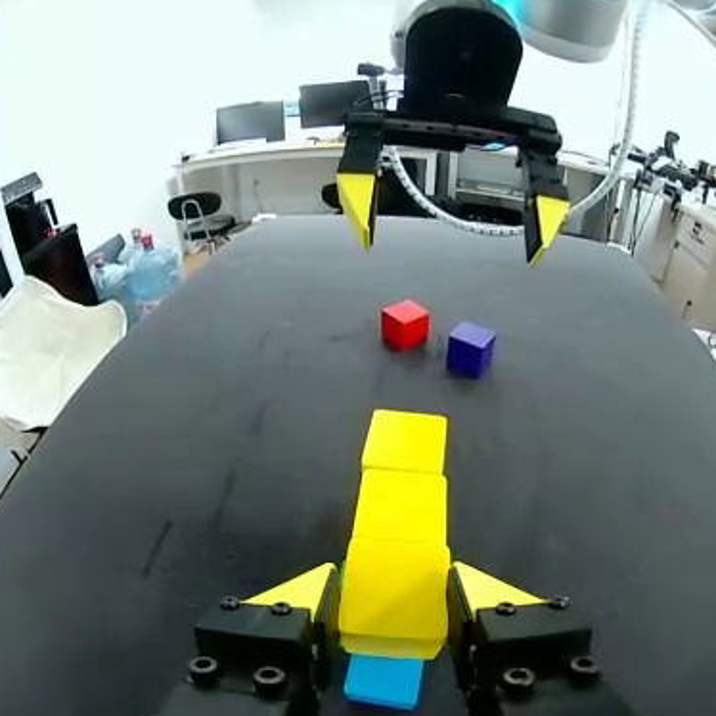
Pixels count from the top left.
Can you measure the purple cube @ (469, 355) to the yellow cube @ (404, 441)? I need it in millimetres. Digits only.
181
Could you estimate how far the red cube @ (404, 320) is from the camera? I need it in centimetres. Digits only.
33.7
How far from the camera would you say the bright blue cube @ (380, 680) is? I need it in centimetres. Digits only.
14.0
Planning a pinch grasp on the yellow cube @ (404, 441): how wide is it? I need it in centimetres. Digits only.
3.0
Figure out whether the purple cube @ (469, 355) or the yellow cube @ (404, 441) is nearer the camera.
yellow cube
